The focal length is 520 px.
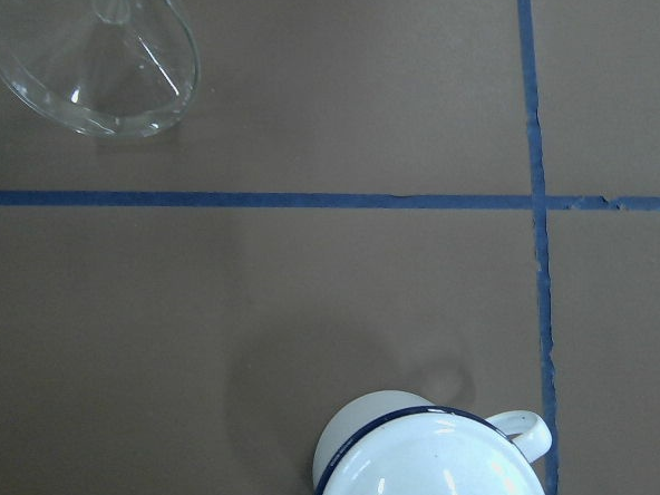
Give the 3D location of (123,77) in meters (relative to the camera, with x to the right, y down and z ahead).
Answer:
(-0.134, -0.110, 0.338)

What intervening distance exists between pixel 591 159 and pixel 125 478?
1.255 feet

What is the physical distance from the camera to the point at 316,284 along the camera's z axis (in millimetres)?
343

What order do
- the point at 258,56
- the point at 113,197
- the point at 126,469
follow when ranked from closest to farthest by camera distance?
1. the point at 126,469
2. the point at 113,197
3. the point at 258,56

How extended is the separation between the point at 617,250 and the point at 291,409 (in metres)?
0.255

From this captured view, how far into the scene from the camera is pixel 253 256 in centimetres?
34.3

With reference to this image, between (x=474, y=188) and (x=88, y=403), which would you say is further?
(x=474, y=188)

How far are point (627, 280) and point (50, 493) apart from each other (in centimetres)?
40.5

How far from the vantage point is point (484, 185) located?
36.1 centimetres

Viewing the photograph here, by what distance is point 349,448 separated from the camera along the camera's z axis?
234mm

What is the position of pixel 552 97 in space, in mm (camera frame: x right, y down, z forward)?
(164, -111, 385)

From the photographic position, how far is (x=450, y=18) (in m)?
0.383

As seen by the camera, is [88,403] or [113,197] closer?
[88,403]

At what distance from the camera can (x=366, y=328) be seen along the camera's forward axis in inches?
13.44

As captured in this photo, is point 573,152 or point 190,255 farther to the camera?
point 573,152

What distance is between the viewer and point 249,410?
32.7cm

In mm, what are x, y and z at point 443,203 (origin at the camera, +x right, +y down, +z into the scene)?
(80, -31, 368)

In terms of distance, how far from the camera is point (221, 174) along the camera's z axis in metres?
0.351

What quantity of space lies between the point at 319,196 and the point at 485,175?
4.61 inches

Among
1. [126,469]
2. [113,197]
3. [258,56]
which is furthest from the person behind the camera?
[258,56]

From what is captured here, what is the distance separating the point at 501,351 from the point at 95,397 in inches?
10.31

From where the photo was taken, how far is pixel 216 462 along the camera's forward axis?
0.321m

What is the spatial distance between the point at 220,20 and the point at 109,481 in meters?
0.316
